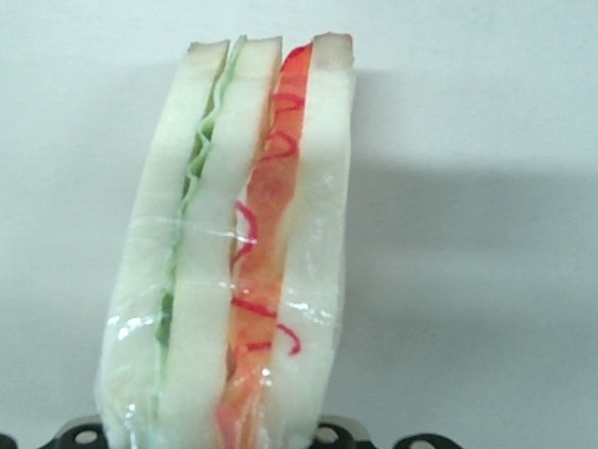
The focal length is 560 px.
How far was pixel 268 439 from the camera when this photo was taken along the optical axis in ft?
0.327

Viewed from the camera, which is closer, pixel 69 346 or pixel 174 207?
pixel 174 207

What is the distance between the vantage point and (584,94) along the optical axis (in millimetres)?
194

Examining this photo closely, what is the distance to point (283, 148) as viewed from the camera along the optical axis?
125mm

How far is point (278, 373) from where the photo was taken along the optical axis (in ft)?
0.340

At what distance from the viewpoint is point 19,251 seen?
21.1cm

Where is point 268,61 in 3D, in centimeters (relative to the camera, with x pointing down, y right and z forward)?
(-4.1, -0.8, 13.9)

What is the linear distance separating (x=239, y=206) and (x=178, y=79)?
43 millimetres

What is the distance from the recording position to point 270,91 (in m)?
0.134

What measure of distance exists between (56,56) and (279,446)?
0.521 ft

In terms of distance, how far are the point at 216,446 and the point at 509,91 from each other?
154 mm

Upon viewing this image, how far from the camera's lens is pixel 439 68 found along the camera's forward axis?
0.630ft

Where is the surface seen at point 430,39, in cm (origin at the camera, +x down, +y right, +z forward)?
(-6.3, 4.4, 19.0)

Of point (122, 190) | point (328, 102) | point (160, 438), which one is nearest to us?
point (160, 438)

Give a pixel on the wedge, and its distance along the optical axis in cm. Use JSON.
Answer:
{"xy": [237, 289], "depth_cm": 11.1}

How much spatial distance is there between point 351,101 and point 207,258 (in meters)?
0.051

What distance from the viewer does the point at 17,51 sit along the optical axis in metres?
0.192

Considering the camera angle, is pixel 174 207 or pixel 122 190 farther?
pixel 122 190
